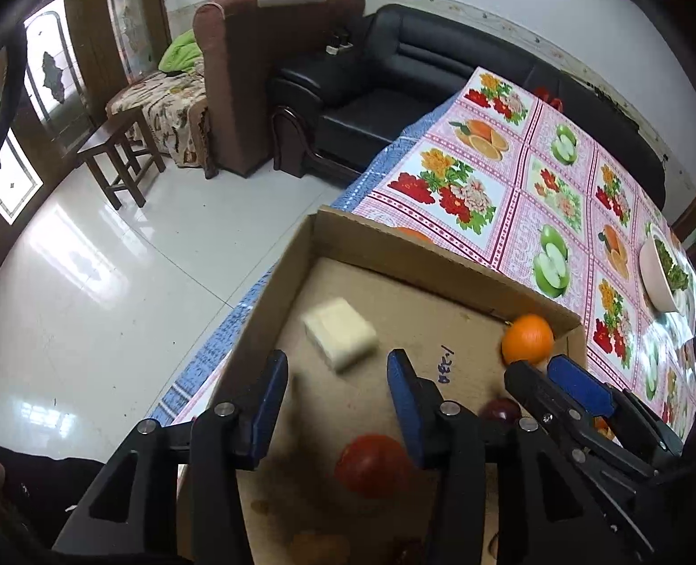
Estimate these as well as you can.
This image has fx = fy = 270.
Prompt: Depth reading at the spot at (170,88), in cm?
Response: approximately 110.9 centimeters

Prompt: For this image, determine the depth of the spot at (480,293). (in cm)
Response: approximately 15.6 centimeters

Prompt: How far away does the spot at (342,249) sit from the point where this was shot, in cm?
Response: approximately 16.2 centimeters

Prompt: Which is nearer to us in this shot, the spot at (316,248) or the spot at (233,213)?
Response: the spot at (316,248)

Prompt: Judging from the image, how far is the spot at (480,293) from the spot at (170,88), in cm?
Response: approximately 194.6 centimeters

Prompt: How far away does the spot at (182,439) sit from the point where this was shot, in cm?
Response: approximately 6.3 centimeters

